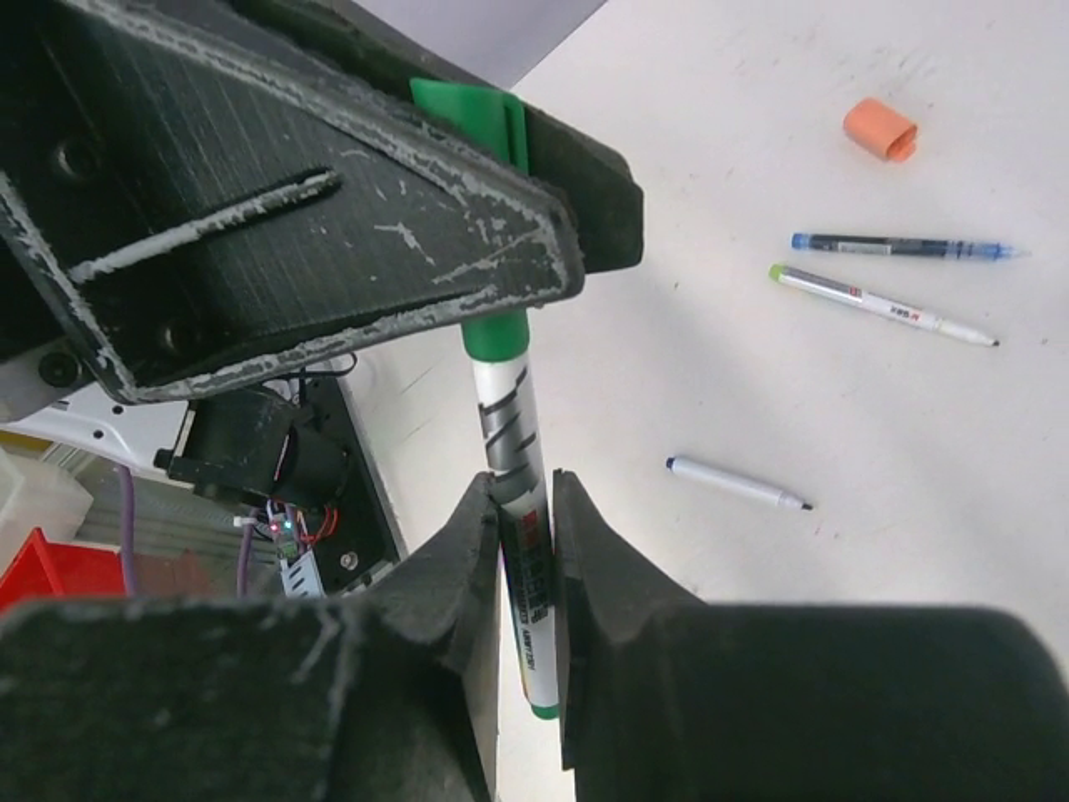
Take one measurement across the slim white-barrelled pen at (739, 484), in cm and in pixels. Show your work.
Real size ≈ 8.7 cm
Opposite edges: (666, 462), (813, 507)
Apparent size = √((813 − 666)² + (507 − 462)²) = 154 px
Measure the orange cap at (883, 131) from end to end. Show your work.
Real size ≈ 4.5 cm
Opposite edges: (850, 111), (913, 150)
Apparent size = √((913 − 850)² + (150 − 111)²) = 74 px
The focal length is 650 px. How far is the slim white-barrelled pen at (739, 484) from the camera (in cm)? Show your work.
Depth = focal length × real size / apparent size = 650 × 8.7 / 154 = 36.7 cm
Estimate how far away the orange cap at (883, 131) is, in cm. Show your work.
Depth = focal length × real size / apparent size = 650 × 4.5 / 74 = 39.5 cm
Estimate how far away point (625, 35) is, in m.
0.55
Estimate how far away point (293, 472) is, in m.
0.48
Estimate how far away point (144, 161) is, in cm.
9.8
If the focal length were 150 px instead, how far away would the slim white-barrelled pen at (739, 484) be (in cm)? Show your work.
Depth = focal length × real size / apparent size = 150 × 8.7 / 154 = 8.5 cm
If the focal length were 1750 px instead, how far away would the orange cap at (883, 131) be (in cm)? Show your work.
Depth = focal length × real size / apparent size = 1750 × 4.5 / 74 = 106.4 cm
